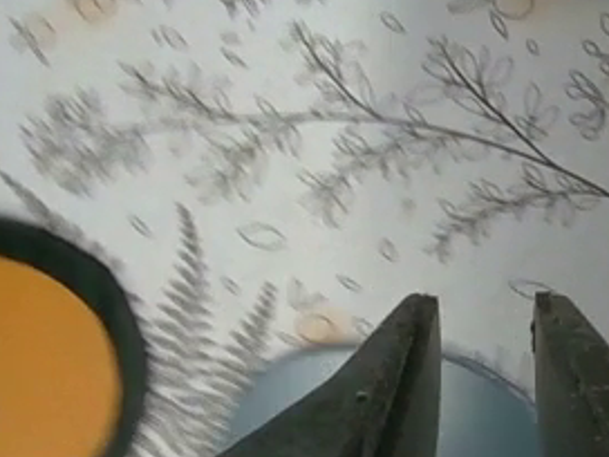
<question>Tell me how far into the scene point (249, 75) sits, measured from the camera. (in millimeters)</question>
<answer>about 228 millimeters</answer>
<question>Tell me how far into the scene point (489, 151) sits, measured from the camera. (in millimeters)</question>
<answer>about 223 millimeters</answer>
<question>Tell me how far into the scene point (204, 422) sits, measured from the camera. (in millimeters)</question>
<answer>about 258 millimeters</answer>
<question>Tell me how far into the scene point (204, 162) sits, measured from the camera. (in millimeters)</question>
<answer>about 237 millimeters</answer>
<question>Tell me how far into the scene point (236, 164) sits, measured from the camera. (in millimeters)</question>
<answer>about 235 millimeters</answer>
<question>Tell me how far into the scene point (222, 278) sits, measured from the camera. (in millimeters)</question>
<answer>about 245 millimeters</answer>
